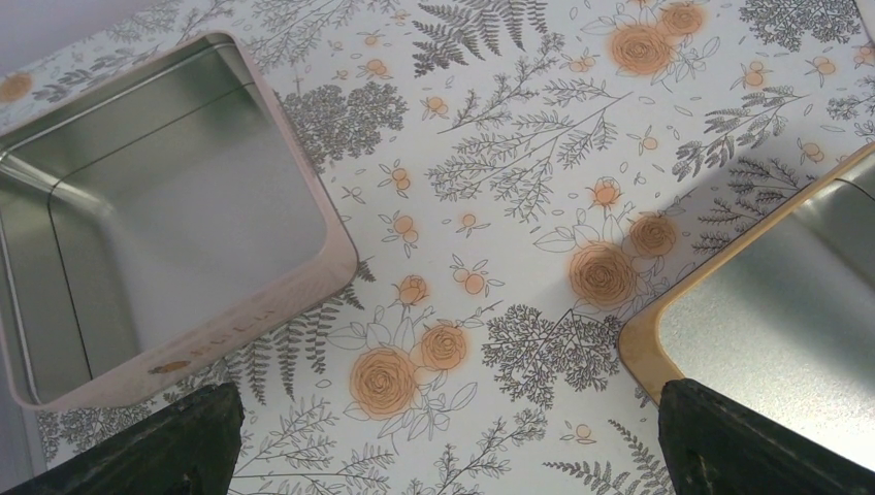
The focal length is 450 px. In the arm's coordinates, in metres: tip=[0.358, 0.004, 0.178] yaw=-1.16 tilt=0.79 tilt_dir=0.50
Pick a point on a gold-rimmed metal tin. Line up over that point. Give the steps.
Gold-rimmed metal tin: pixel (784, 299)
Spot straight below the gripper: (474, 407)
Error right in the picture ~ 0.179 m
Error up in the picture ~ 0.056 m
Picture right, in the arm's axes = (cos(yaw), sin(yaw)) = (cos(-1.16), sin(-1.16)) = (0.399, -0.917)
Picture up, in the arm's axes = (-sin(yaw), cos(yaw)) = (0.917, 0.399)
Move = error right * picture right + error up * picture up = 0.179 * (0.399, -0.917) + 0.056 * (0.917, 0.399) = (0.123, -0.142) m
Goal = tip + move = (0.358, 0.004) + (0.123, -0.142) = (0.481, -0.138) m
Length of the move = sqrt(0.123**2 + (-0.142)**2) = 0.188 m
Lined up before the move (within 0.02 m)? 0.188 >= 0.02, so no
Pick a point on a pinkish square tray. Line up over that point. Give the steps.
Pinkish square tray: pixel (155, 217)
Spot straight below the gripper: (474, 407)
Error right in the picture ~ -0.227 m
Error up in the picture ~ 0.129 m
Picture right, in the arm's axes = (cos(yaw), sin(yaw)) = (cos(-1.16), sin(-1.16)) = (0.399, -0.917)
Picture up, in the arm's axes = (-sin(yaw), cos(yaw)) = (0.917, 0.399)
Move = error right * picture right + error up * picture up = -0.227 * (0.399, -0.917) + 0.129 * (0.917, 0.399) = (0.028, 0.260) m
Goal = tip + move = (0.358, 0.004) + (0.028, 0.260) = (0.386, 0.264) m
Length of the move = sqrt(0.028**2 + 0.260**2) = 0.262 m
Lined up before the move (within 0.02 m)? 0.262 >= 0.02, so no
